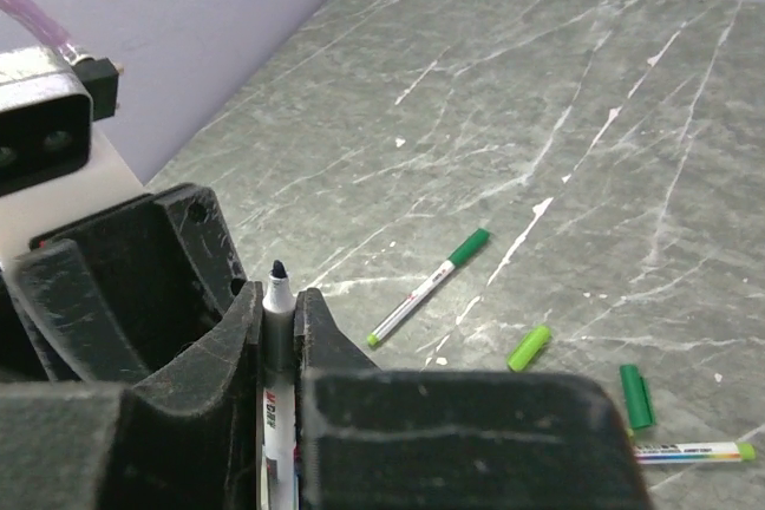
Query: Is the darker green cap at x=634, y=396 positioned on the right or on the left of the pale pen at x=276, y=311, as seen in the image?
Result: right
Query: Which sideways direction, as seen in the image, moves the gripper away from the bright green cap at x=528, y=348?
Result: left
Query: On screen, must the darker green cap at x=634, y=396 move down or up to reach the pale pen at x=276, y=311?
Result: up
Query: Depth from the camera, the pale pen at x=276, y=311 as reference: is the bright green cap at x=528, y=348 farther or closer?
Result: farther
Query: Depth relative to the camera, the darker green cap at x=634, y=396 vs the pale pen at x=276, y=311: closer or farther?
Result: farther
